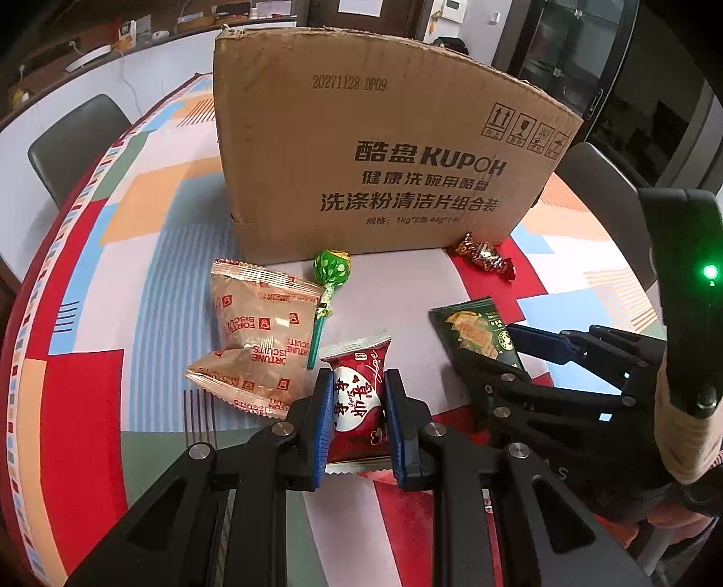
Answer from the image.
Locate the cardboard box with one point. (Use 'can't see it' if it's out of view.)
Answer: (361, 149)
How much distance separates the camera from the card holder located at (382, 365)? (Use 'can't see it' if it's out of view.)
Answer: can't see it
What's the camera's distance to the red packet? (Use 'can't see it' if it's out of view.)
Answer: 10.7 cm.
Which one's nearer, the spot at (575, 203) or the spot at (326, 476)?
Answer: The spot at (326, 476).
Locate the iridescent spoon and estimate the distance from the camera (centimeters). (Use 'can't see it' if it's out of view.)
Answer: can't see it
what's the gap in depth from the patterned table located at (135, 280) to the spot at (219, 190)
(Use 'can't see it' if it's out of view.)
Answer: 6.6 cm.
